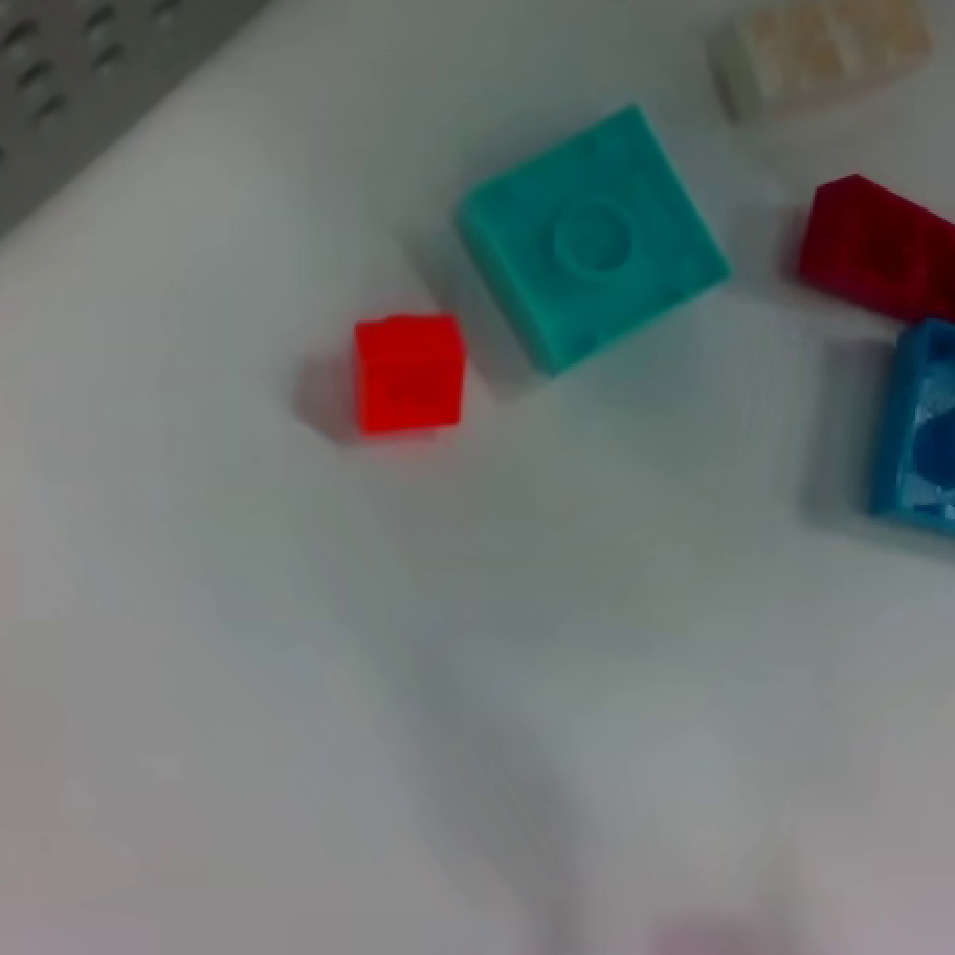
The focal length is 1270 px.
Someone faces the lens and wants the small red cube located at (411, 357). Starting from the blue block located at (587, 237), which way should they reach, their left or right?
Right.
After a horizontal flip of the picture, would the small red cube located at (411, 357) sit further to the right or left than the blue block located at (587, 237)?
Right.
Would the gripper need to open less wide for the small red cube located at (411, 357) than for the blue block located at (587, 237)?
Yes.
